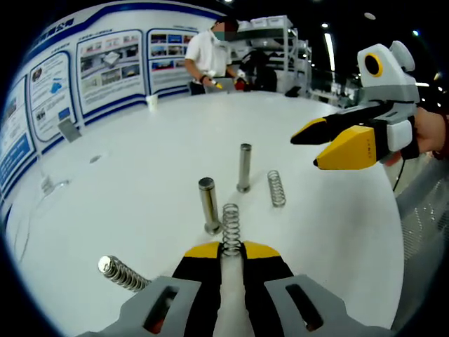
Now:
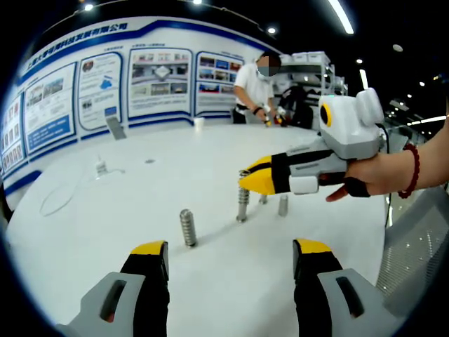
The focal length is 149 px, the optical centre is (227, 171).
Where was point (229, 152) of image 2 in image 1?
[188, 125]
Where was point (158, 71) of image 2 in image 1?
[107, 59]
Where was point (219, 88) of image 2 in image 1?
[174, 63]
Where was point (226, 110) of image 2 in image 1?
[183, 84]
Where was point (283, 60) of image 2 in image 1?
[241, 27]
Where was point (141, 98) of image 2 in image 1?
[92, 91]
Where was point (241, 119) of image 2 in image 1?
[200, 89]
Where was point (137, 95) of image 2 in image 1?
[88, 88]
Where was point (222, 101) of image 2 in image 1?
[178, 76]
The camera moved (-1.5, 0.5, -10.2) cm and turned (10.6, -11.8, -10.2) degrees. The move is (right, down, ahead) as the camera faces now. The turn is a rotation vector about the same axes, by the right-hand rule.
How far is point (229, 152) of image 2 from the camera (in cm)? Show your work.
Same point in image 1: (188, 125)
Lens distortion: small
Without the rotation = (188, 125) rotated by (-10.6, 11.8, 10.2) degrees = (226, 152)
Disparity in x = 226 - 229 = -3 px, too small to triangulate
Depth by eye ≈ 53.9 cm
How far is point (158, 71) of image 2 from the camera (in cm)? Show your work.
Same point in image 1: (107, 59)
Lens distortion: too large to triangulate
Depth by eye ≈ 156.4 cm
